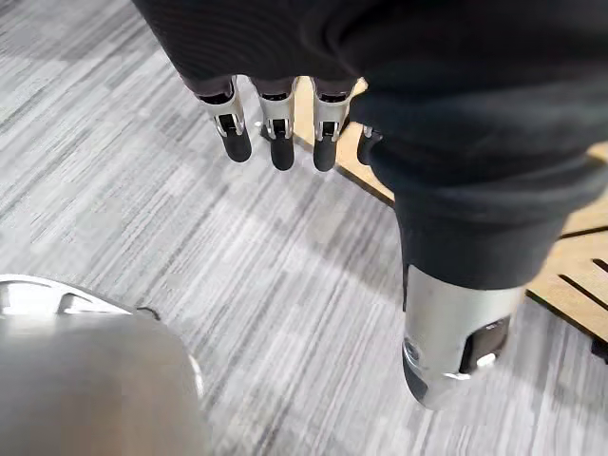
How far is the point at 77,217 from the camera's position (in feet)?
1.884

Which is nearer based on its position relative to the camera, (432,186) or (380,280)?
(432,186)

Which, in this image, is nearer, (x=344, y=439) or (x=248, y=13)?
(x=248, y=13)

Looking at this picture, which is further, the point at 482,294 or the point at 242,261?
the point at 242,261

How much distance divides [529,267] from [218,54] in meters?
0.094

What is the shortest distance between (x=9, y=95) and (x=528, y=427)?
4.754ft

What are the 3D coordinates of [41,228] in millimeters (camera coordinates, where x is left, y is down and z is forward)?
(518, -15, 551)

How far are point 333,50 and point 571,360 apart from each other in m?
1.162

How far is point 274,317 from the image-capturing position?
643 mm

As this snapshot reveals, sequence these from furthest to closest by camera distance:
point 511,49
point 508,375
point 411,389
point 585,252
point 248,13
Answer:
point 508,375 > point 585,252 > point 411,389 > point 248,13 > point 511,49

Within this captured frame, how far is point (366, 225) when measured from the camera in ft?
2.473

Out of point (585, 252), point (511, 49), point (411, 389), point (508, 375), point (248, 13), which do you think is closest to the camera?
point (511, 49)

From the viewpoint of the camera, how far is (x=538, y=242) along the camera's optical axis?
0.203ft

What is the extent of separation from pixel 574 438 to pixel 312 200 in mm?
980

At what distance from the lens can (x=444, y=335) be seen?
0.085m

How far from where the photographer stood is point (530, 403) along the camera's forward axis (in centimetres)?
77.5

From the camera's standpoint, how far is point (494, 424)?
0.730 m

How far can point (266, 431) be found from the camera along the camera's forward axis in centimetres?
59.4

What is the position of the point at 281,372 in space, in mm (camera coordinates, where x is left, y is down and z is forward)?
(65, 295, 623)

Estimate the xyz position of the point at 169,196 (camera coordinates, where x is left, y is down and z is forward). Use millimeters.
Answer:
(313, -88, 634)

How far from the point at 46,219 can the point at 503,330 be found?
0.744 m

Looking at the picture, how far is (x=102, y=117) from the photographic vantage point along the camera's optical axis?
24.66 inches
